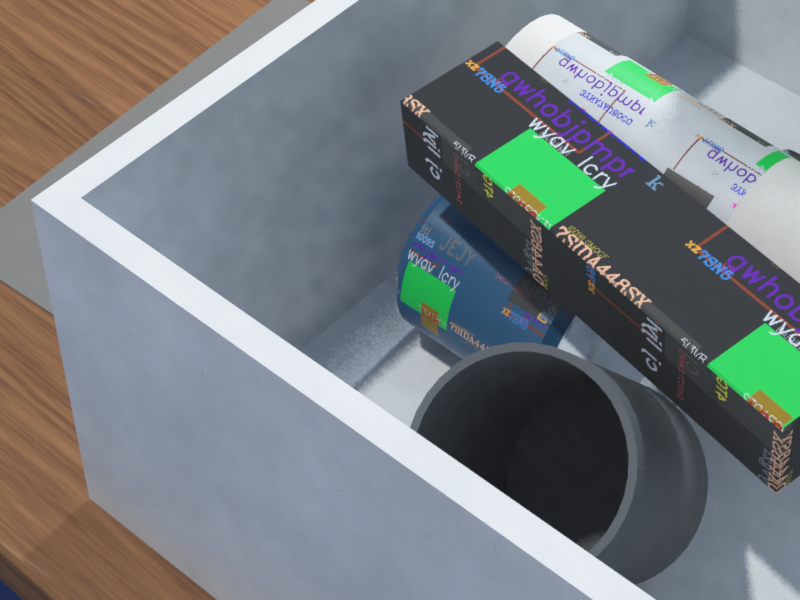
Operator: So which is further, pixel (x=559, y=62) or pixel (x=446, y=480)?
Robot: pixel (x=559, y=62)
Operator: distance pixel (x=559, y=62) and the box located at (x=620, y=250)
Robot: 12.1 centimeters
Operator: How far back from the lens is pixel (x=402, y=150)?
Robot: 80.6 centimeters
Operator: Depth to the box located at (x=620, y=250), please.
Robot: 67.1 centimeters
